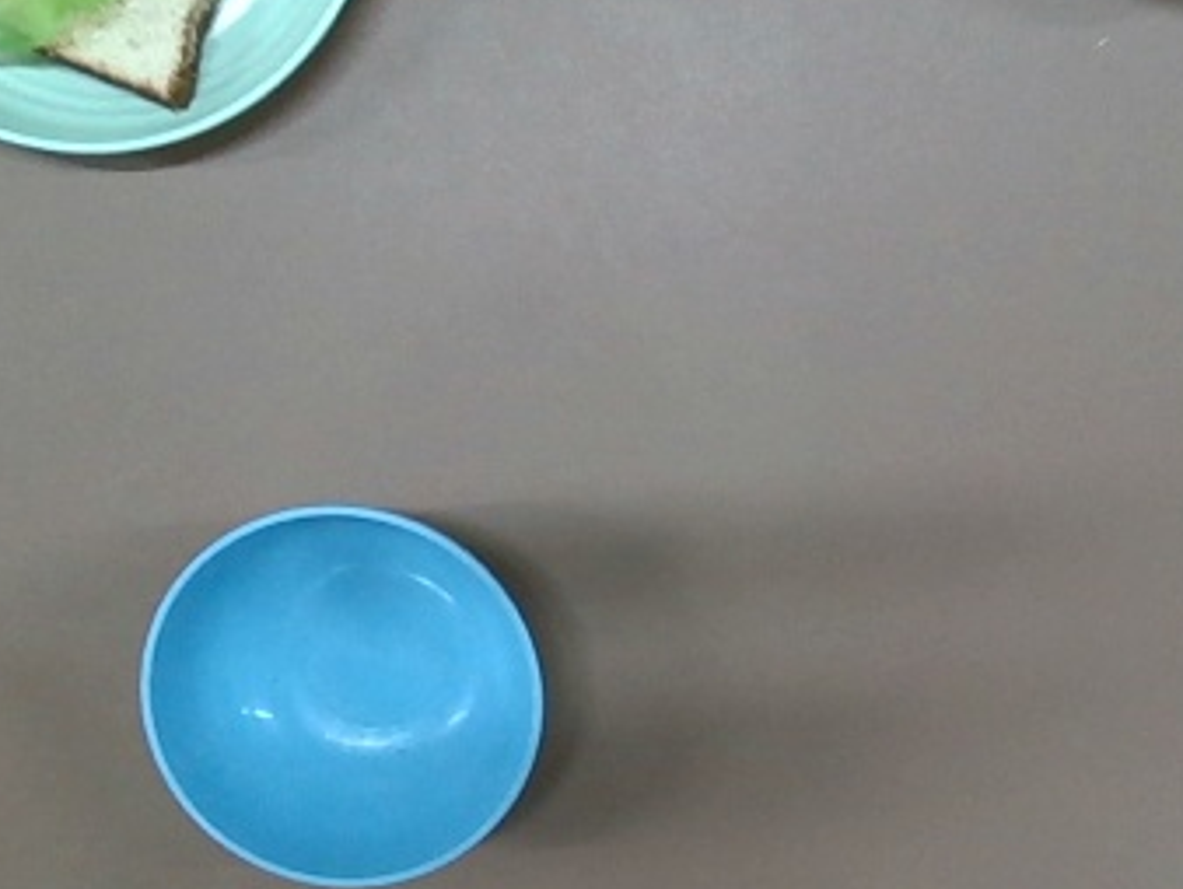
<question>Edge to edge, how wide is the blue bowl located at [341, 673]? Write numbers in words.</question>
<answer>one hundred thirty-four millimetres</answer>
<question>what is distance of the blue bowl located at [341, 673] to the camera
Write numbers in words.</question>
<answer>four hundred ninety-seven millimetres</answer>
